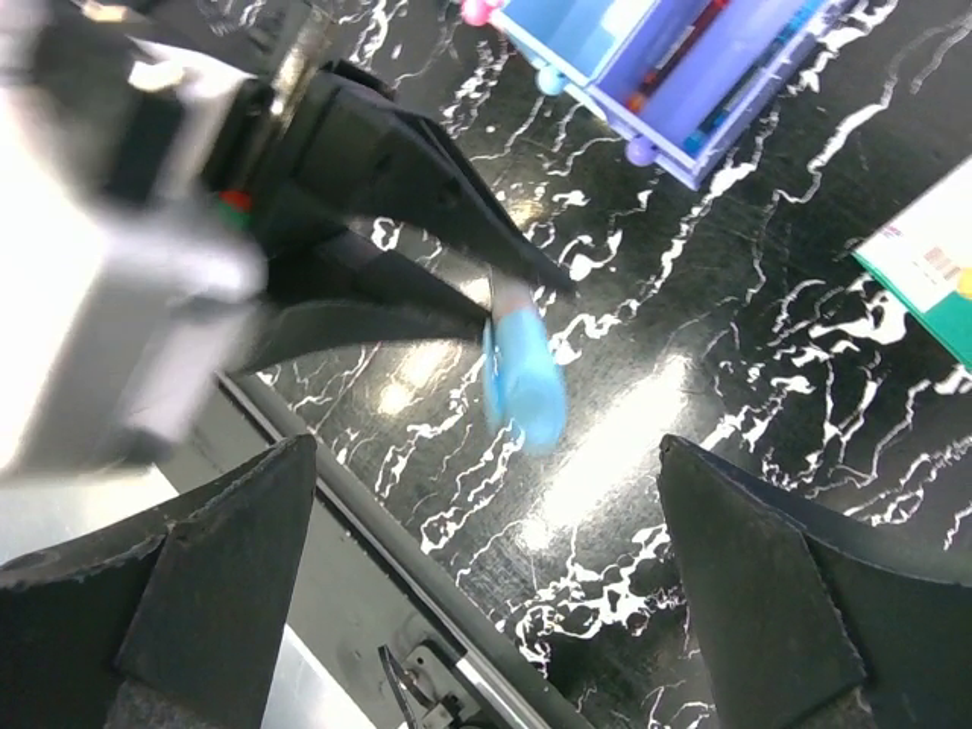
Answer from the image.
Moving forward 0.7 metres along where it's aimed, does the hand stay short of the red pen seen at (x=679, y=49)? No
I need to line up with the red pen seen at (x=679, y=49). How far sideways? 0.120 metres to the right
